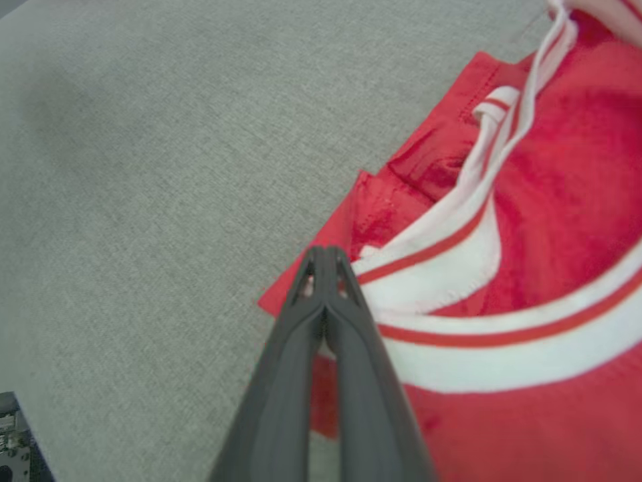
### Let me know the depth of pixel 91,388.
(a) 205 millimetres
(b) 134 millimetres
b

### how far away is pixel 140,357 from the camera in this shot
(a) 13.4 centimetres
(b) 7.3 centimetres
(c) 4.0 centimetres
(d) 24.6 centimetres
a

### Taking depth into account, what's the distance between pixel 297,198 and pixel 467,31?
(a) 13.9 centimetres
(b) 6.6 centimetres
a

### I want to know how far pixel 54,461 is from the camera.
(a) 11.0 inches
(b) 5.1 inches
b

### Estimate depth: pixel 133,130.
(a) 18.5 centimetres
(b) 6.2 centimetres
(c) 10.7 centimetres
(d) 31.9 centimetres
a

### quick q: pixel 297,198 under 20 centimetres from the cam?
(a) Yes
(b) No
a

